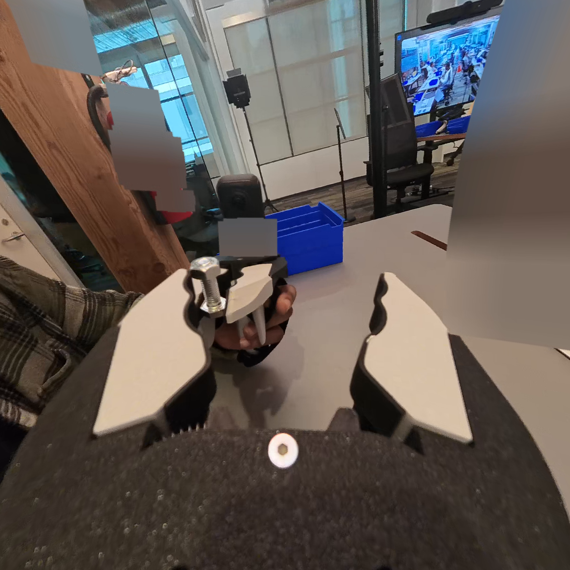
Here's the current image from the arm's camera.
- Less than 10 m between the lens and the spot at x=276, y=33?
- yes
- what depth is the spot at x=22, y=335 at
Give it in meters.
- 0.297 m
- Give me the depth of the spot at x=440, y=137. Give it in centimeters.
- 207.7 cm
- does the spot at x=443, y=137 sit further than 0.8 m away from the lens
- yes
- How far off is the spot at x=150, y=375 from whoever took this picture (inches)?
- 2.7 in
